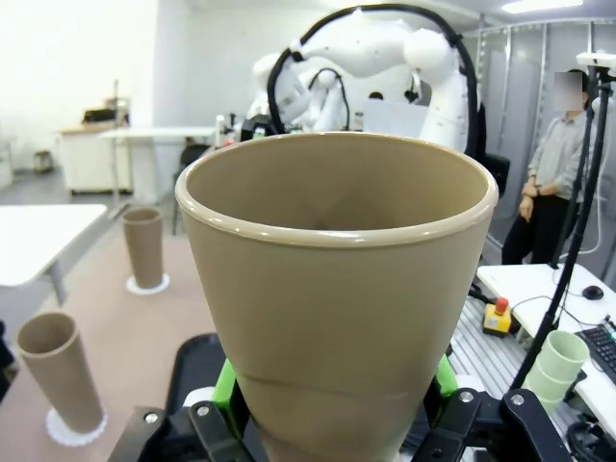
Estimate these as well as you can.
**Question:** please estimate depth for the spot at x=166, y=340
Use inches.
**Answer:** 22 in.

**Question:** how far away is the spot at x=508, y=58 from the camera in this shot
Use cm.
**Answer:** 275 cm.

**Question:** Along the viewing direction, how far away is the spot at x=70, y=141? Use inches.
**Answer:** 133 in.

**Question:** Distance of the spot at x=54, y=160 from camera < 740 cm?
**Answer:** Yes.

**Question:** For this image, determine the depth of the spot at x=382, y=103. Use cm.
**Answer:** 221 cm.

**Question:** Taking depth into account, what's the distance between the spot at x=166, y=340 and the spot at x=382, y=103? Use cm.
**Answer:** 211 cm.

